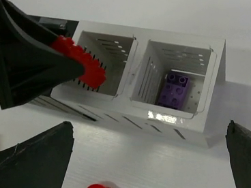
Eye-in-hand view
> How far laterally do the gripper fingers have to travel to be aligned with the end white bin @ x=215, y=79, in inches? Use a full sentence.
The lateral move that lines the hand up with the end white bin @ x=215, y=79 is 2.6 inches right.
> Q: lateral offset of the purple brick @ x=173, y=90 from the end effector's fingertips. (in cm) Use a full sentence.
To line the gripper up with the purple brick @ x=173, y=90, it needs to move 2.6 centimetres right.
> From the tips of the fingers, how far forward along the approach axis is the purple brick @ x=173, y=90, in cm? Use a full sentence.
Along the gripper's pointing direction, the purple brick @ x=173, y=90 lies ahead of the fingertips by 16.6 centimetres.
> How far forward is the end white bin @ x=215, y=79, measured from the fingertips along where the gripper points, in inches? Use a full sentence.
The forward offset of the end white bin @ x=215, y=79 from the gripper's fingertips along the approach axis is 4.4 inches.
